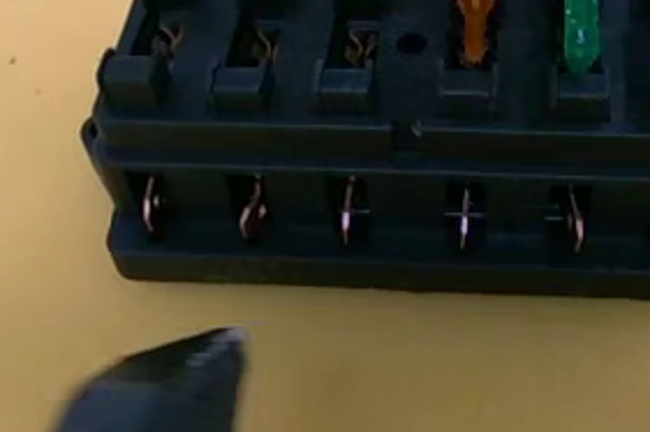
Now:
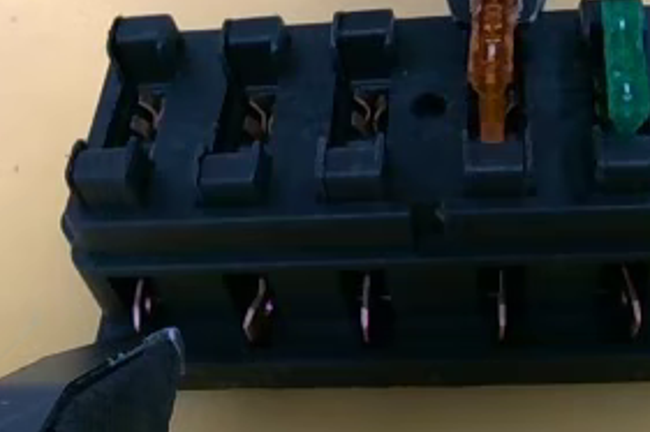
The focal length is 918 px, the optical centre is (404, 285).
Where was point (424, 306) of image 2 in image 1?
[398, 216]
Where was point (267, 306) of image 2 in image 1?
[261, 209]
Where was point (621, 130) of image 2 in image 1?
[573, 69]
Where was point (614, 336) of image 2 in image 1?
[560, 252]
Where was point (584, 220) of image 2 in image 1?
[538, 142]
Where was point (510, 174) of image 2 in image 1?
[478, 98]
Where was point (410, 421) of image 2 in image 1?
[379, 320]
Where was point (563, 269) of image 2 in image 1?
[519, 187]
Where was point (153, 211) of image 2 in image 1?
[169, 114]
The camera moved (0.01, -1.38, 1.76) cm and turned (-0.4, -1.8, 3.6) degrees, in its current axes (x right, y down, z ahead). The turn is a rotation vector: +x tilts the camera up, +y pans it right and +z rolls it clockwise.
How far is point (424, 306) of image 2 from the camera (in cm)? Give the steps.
In image 1: (398, 216)
Lens distortion: small
Corrected for the turn = (398, 216) rotated by (0.4, 1.8, -3.6) degrees = (422, 209)
Parallax in y = 209 − 306 = -97 px
Pixels from centre = 209 − 285 = -76 px
Depth = (focal length × move down − pixels from centre × move ahead) / parallax = (918 × (-1.38) − (-76) × 1.76) / (-97) = (-1266.84 − (-133.76)) / (-97) = -1133.08 / (-97) = 11.7 cm
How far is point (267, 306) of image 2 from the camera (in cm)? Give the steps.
In image 1: (261, 209)
Lens distortion: small
Corrected for the turn = (261, 209) rotated by (0.4, 1.8, -3.6) degrees = (286, 211)
Parallax in y = 211 − 306 = -95 px
Pixels from centre = 211 − 285 = -74 px
Depth = (focal length × move down − pixels from centre × move ahead) / parallax = (918 × (-1.38) − (-74) × 1.76) / (-95) = (-1266.84 − (-130.24)) / (-95) = -1136.6 / (-95) = 12.0 cm
